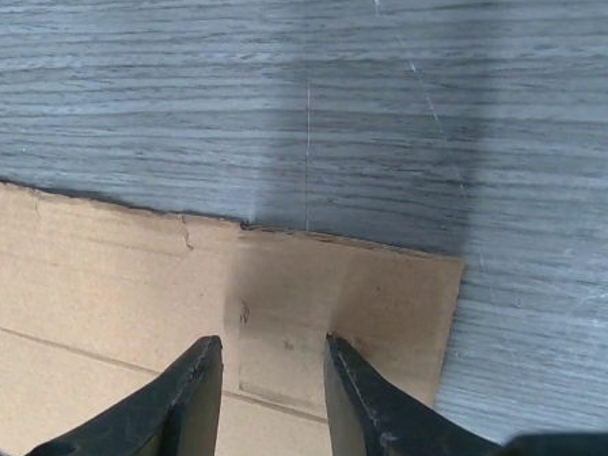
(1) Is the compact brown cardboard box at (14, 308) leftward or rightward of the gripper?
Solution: left
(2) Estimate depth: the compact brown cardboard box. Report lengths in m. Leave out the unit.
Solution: 0.193
